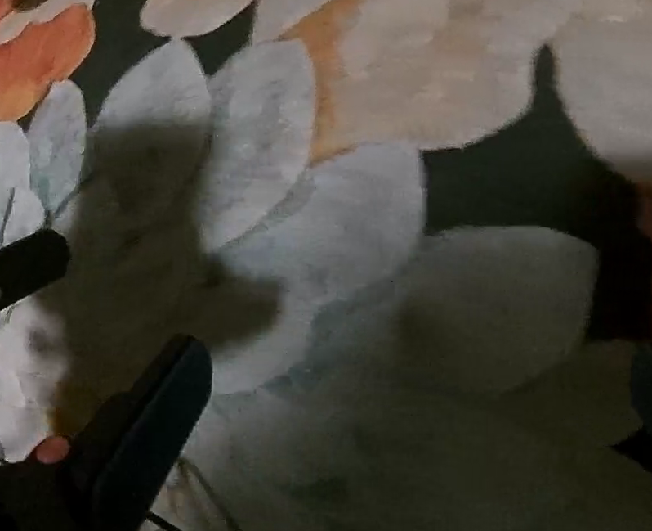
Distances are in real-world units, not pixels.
Pixel column 372, row 386 and pixel column 472, row 53 sit about 15 centimeters from each other.
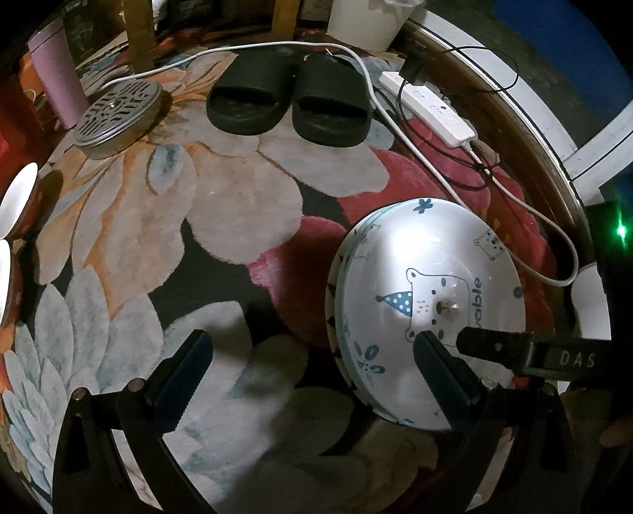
Pixel column 218, row 449 and pixel column 258, row 145 sit about 29 centimeters from each other.
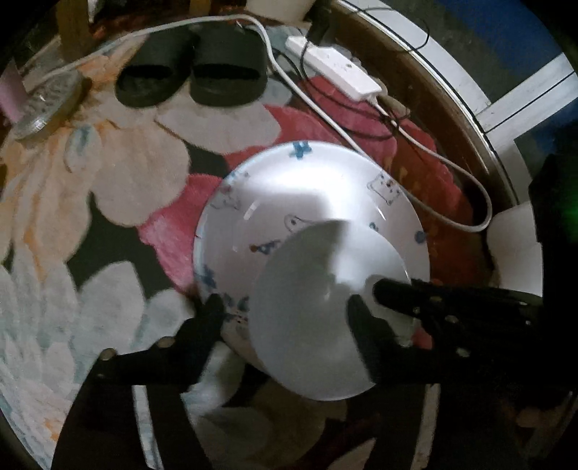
Pixel column 418, row 99 and pixel column 177, row 254 sit about 52 centimeters from each other.
